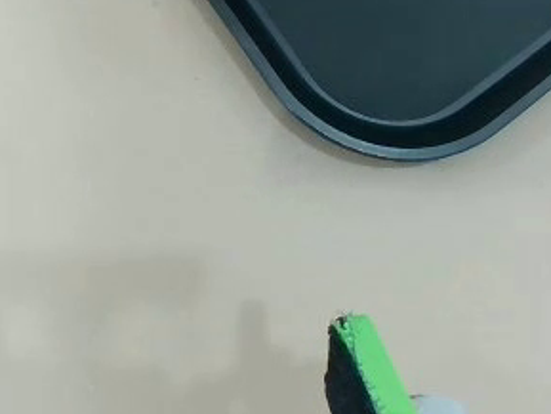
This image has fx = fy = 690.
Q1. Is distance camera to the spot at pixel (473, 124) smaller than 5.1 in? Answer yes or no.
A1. No

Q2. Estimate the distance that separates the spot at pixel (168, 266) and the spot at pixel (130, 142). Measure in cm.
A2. ~4.7 cm

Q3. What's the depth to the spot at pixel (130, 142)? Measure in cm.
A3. ~24.6 cm

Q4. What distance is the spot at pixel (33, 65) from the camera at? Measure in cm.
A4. ~24.4 cm

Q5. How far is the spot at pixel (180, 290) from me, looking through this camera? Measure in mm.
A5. ~246 mm

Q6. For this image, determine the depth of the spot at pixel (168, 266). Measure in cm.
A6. ~24.6 cm

